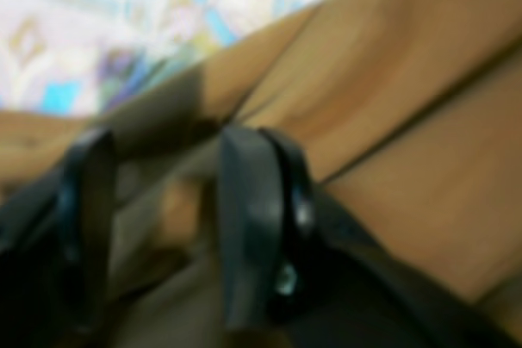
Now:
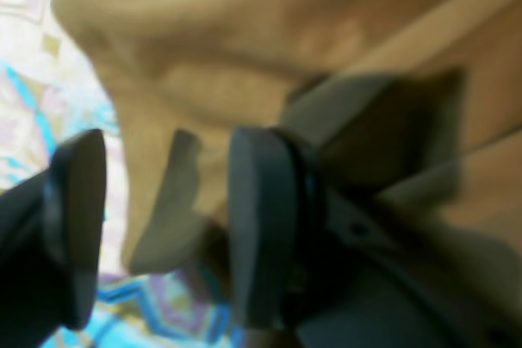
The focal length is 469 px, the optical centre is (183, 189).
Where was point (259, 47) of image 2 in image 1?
hidden
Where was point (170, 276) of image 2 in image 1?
out of view
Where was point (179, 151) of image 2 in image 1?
out of view
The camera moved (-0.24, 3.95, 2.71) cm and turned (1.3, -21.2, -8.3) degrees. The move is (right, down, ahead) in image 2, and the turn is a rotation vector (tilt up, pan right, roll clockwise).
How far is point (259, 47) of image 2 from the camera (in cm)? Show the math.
Same point in image 1: hidden, so can't triangulate
Depth by eye ≈ 11.9 cm
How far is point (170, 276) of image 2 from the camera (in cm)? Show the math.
Same point in image 1: out of view, so can't triangulate
Depth by eye ≈ 18.3 cm
